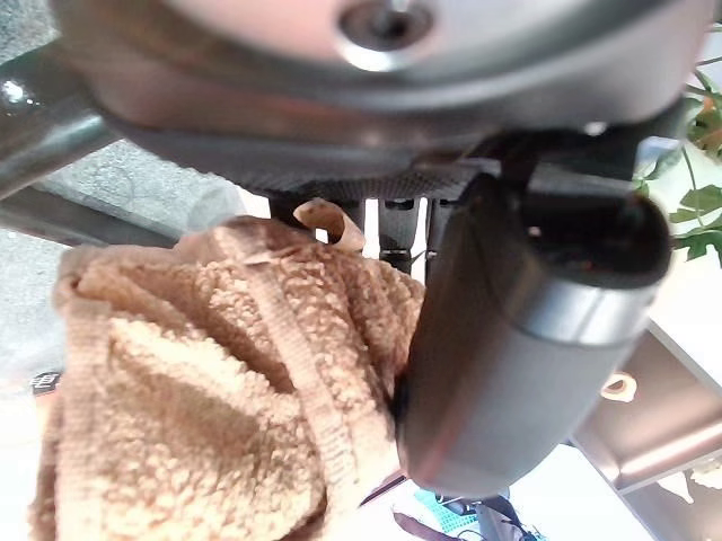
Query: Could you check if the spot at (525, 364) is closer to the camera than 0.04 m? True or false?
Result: false
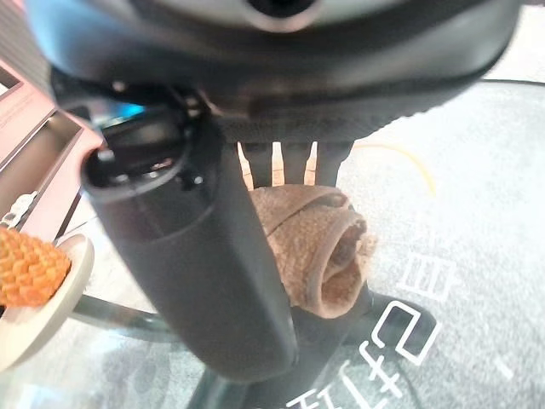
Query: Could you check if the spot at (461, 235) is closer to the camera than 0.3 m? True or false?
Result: false
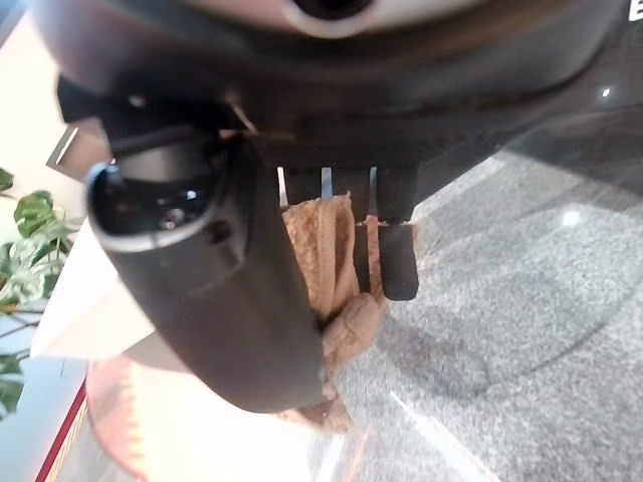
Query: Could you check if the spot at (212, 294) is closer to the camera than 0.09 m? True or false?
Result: true
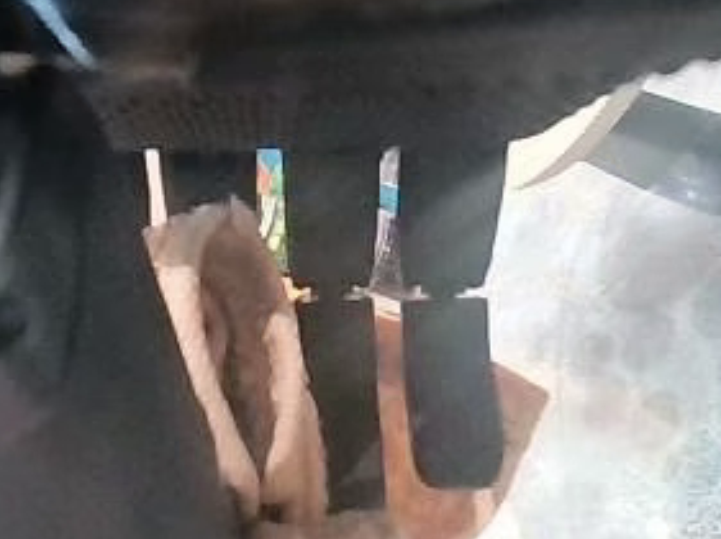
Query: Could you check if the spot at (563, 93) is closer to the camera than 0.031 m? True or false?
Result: false
